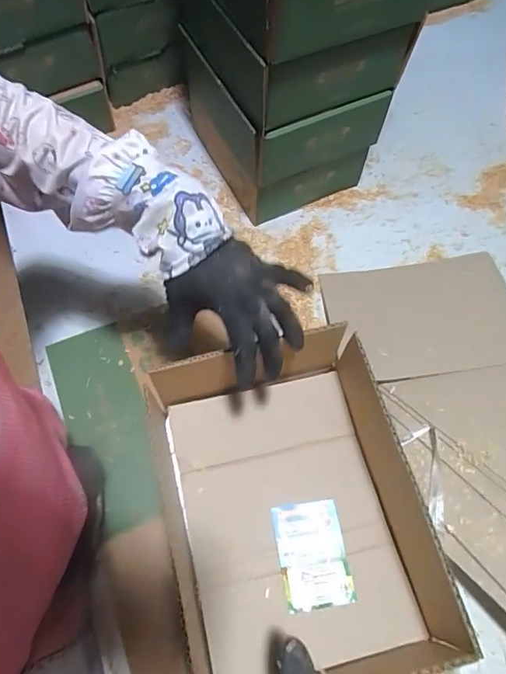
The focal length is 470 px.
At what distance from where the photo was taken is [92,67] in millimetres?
692

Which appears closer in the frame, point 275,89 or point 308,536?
point 308,536

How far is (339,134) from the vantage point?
0.616 metres

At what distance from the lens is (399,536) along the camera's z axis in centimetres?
45.1

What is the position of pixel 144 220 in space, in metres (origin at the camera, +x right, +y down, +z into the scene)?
(-0.082, -0.087, 0.338)

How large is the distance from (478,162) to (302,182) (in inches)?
13.72

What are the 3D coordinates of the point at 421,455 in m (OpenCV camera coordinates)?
(0.191, 0.134, 0.554)

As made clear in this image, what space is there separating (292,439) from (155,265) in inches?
13.37

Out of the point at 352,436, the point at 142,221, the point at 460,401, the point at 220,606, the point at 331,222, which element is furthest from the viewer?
the point at 331,222

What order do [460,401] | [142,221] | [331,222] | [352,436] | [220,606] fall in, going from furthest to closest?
[331,222] → [460,401] → [352,436] → [220,606] → [142,221]

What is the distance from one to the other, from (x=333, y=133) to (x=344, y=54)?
4.81 inches

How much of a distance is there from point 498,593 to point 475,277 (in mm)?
374

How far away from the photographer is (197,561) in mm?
430

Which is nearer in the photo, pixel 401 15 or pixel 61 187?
pixel 61 187

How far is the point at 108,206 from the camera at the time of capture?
34.3 centimetres

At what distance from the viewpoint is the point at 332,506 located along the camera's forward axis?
451 millimetres

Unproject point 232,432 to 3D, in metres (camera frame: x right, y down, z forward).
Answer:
(-0.023, 0.093, 0.471)

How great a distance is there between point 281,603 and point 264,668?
0.047 m

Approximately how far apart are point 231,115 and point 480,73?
60.5 centimetres

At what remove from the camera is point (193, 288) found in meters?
0.351

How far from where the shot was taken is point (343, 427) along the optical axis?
19.07 inches

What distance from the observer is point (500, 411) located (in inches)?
21.67
